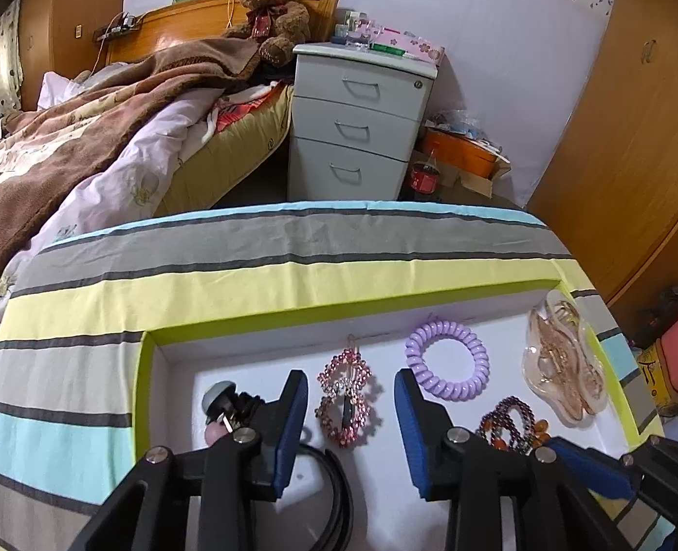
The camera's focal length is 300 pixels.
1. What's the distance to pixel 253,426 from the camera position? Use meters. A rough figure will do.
about 0.08 meters
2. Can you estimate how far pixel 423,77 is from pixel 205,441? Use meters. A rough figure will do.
about 0.87 meters
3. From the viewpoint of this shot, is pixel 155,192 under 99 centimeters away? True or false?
true
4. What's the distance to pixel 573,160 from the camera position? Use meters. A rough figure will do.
about 0.83 meters
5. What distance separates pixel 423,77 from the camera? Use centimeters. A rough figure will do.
about 65 centimeters
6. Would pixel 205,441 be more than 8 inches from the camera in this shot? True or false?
false
